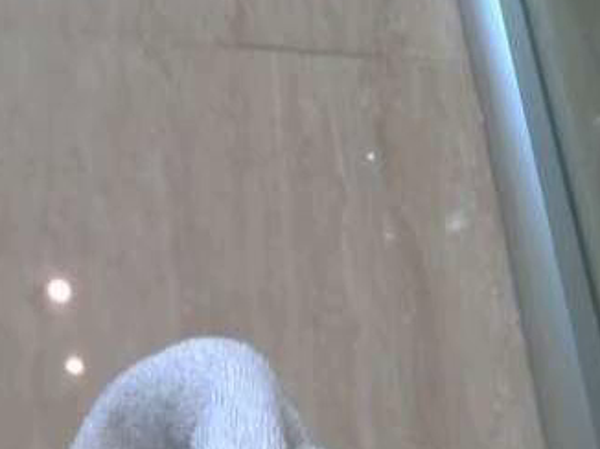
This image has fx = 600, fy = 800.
Question: distance pixel (507, 392) and the cloth at pixel (196, 427)
No need to be exact. Spell it out.
Answer: Three hundred twenty-five millimetres.

Question: Of pixel (490, 23) and pixel (175, 378), which is a longer way from the camera?
Answer: Pixel (490, 23).

Question: Could you estimate how far the cloth at pixel (196, 427) is from the camera? No need to be exact. Spell it out.
Answer: One hundred ninety-two millimetres.

Question: Is the distance from the camera to pixel (46, 337) greater than the distance to pixel (208, 107)? (Y/N)
Answer: N.

Question: What distance is pixel (256, 317) from the camera at? No need to be exact. Spell it out.
Answer: Four hundred nineteen millimetres.

Question: Work out how far pixel (319, 236) is from the camera's viewpoint. No need to be exact. Spell it out.
Answer: Four hundred fifty-five millimetres.

Question: Depth of pixel (507, 392) from the viewer? No need to be exact. Spell it out.
Answer: Four hundred fifty-seven millimetres.

